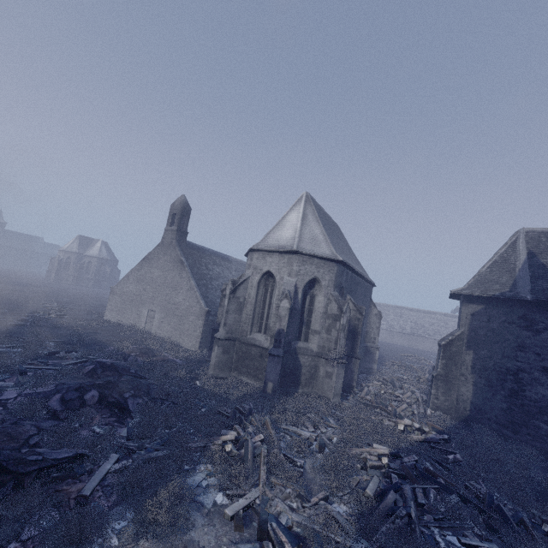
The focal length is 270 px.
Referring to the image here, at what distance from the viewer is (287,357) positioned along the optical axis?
14.2 m

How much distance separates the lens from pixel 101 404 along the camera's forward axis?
9.47 meters

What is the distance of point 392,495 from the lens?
688cm

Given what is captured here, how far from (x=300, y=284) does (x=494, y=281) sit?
35.9 feet

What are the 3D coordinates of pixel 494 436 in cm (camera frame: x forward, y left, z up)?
(1287, -1035, -762)

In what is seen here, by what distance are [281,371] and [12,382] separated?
11.0 metres

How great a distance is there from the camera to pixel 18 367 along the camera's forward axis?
1139 cm

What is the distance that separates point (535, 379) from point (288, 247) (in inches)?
523

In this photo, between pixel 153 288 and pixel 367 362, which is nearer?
pixel 367 362

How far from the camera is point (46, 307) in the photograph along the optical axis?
89.8 feet

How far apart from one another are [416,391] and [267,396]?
13.5 m

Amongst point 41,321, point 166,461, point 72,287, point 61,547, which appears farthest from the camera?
point 72,287

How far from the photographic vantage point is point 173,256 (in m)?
24.5

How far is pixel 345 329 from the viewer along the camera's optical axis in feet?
47.2

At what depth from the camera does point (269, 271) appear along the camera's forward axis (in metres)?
15.4

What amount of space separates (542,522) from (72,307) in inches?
1507

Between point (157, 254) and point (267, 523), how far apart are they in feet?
78.0

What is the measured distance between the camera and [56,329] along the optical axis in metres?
20.0

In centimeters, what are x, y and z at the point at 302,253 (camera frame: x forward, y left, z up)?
(1473, -154, 108)

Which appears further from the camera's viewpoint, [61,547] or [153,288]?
[153,288]

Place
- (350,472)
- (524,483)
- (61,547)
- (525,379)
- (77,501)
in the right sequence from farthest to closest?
(525,379)
(524,483)
(350,472)
(77,501)
(61,547)

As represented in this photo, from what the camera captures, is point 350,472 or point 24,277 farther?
point 24,277

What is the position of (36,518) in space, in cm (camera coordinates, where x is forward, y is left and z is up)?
(504, 437, -450)
